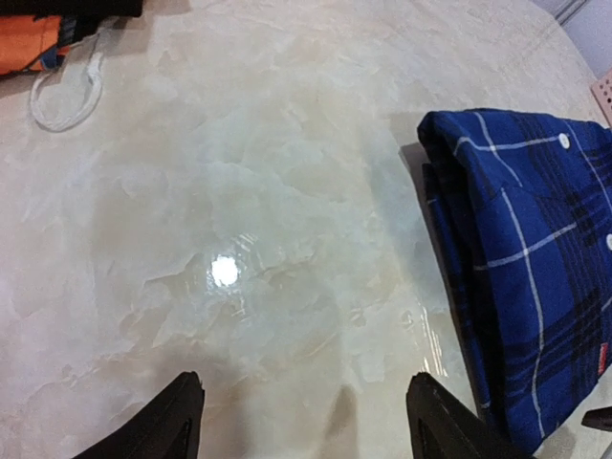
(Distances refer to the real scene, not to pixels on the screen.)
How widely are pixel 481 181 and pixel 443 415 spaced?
0.116 m

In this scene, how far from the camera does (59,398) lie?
0.100 meters

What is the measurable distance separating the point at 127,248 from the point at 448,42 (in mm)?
313

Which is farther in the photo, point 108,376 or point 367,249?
point 367,249

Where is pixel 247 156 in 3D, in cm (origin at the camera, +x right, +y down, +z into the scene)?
(-2.9, -3.5, 16.2)

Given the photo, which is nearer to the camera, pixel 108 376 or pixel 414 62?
pixel 108 376

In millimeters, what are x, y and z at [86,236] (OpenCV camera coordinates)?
(-100, 6, 127)

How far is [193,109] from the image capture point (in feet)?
0.531

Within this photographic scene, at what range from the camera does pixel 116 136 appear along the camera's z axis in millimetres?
145

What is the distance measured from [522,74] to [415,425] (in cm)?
38.8

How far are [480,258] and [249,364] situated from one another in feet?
0.407

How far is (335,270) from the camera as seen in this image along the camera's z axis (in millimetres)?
155

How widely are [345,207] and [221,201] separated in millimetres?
63

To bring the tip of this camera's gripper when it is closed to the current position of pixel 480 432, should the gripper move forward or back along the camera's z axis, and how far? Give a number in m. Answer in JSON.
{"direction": "back", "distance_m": 0.036}

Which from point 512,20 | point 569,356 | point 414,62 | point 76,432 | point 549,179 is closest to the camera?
point 76,432

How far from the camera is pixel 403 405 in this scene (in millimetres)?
142

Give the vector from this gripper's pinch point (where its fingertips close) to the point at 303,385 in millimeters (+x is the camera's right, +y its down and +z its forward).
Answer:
(0, 19, 41)

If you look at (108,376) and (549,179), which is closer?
(108,376)

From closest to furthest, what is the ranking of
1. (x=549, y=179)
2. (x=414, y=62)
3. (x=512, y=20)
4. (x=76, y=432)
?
(x=76, y=432), (x=549, y=179), (x=414, y=62), (x=512, y=20)

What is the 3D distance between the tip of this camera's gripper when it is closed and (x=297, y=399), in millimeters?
46

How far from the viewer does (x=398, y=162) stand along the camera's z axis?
0.188 m

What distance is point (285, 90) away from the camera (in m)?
0.182

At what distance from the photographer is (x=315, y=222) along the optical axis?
0.160 m

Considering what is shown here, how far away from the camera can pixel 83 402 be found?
0.104 metres

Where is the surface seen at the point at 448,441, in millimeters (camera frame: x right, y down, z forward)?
(36, 53, 62)

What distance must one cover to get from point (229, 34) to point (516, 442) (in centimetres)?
30.6

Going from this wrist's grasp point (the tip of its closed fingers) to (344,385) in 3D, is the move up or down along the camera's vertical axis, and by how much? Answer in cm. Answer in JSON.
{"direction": "down", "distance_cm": 2.2}
